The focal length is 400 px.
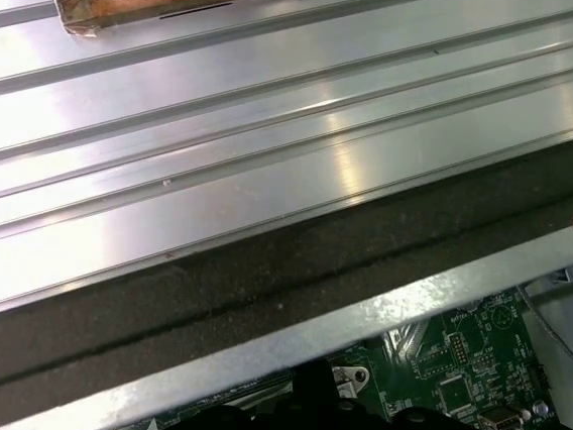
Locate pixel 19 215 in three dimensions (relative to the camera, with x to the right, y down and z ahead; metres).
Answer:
(-0.145, 0.000, 0.215)

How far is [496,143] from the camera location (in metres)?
0.253

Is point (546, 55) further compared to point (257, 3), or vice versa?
point (546, 55)

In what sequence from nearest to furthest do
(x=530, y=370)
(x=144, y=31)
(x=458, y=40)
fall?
(x=530, y=370) < (x=144, y=31) < (x=458, y=40)

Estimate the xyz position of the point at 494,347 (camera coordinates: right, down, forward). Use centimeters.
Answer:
(11.1, 7.1, 21.2)

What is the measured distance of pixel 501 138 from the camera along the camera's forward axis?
25.5 centimetres

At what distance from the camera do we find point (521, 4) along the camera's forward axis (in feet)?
0.894

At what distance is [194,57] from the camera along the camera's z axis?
0.237 m

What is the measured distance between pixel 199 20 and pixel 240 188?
0.342 feet

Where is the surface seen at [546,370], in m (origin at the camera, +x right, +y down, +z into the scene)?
(0.148, 0.089, 0.226)

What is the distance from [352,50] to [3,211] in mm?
223

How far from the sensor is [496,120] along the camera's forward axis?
0.843ft

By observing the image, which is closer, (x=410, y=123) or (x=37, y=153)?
(x=37, y=153)

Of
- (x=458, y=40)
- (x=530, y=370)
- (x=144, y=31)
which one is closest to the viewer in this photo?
(x=530, y=370)

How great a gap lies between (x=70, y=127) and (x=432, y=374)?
0.781 feet

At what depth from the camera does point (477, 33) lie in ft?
0.871

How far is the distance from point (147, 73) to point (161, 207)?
0.260 ft

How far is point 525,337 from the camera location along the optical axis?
0.215 m

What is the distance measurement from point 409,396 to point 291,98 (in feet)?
0.585

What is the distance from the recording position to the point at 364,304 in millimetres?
56

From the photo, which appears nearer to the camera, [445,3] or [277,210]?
[277,210]

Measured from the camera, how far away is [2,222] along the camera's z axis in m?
0.211

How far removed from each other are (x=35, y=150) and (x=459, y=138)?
25.1 centimetres
